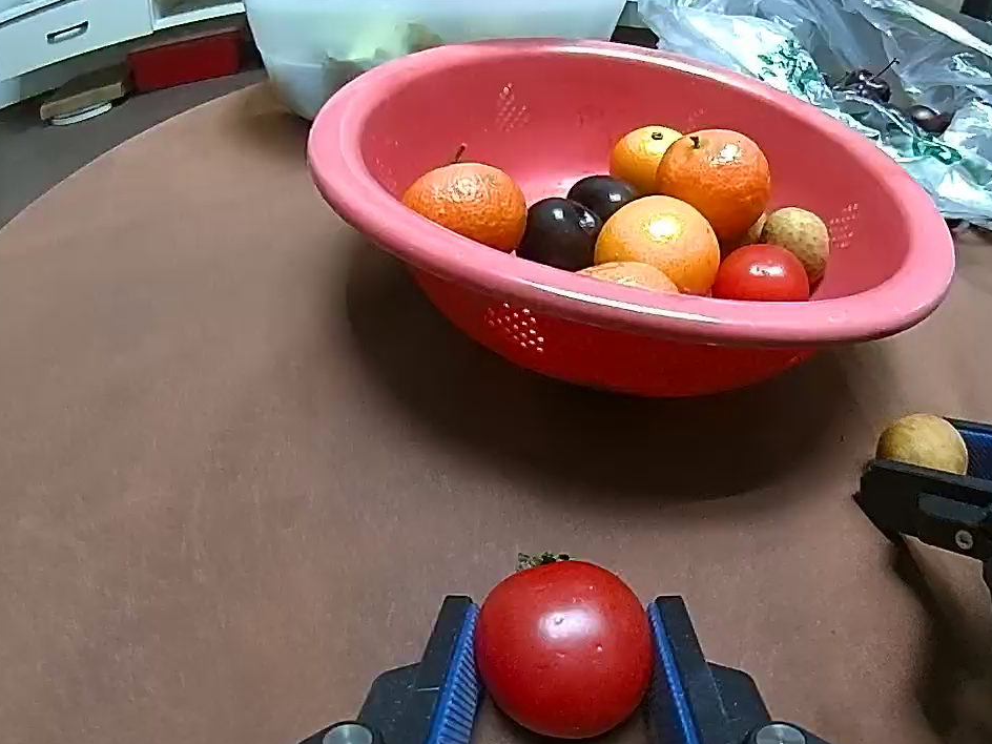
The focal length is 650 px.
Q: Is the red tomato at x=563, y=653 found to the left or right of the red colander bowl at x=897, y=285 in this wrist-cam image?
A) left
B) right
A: A
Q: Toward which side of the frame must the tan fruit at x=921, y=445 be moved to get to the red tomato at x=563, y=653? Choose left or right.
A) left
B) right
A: A
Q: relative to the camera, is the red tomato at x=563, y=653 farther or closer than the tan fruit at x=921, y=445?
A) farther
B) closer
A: B
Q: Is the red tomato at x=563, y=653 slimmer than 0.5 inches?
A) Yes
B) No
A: B
